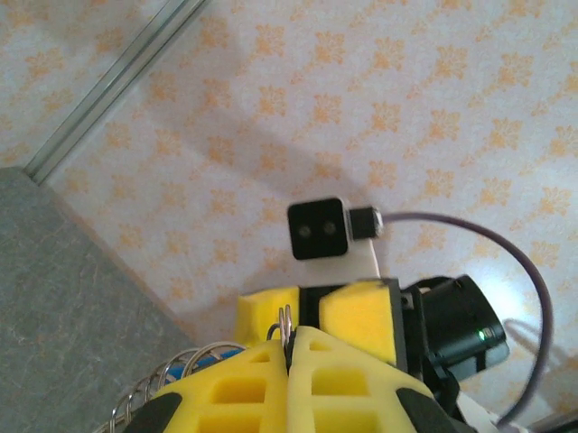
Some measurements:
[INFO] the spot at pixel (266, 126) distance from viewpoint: 23.7 inches
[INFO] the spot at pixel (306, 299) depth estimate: 8.7 inches
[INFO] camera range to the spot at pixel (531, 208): 23.1 inches
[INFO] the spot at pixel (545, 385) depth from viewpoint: 26.5 inches
